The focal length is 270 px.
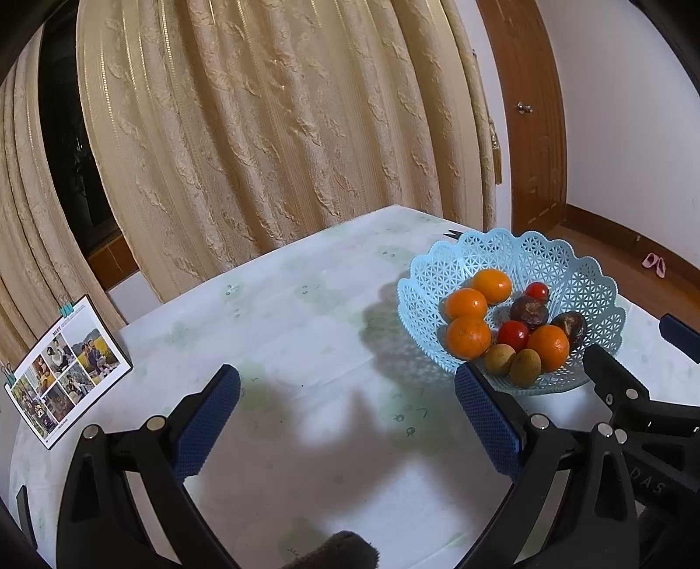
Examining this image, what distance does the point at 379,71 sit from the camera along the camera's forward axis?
57.0 cm

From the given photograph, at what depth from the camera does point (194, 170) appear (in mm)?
461

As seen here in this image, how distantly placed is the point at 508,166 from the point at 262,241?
125.4 cm

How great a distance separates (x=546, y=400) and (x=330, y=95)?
2.629 feet

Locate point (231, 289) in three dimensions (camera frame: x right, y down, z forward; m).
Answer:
(-0.195, 0.002, 0.422)

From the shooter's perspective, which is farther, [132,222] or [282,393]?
[132,222]

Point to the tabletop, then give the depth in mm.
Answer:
(306, 315), 324 mm

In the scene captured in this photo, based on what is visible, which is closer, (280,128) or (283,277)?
(283,277)

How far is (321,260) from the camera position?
0.430 metres

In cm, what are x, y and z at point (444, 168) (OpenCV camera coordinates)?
(32.5, -40.5, 79.8)

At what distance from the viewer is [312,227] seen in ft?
2.402

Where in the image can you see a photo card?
(66, 370)

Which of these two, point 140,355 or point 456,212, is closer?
point 140,355

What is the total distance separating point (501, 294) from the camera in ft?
0.774

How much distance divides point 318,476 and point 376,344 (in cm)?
13.7

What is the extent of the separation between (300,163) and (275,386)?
0.552 metres

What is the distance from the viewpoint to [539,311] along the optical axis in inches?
7.78

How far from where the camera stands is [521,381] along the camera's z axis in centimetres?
15.5

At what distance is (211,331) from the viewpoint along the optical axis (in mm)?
343
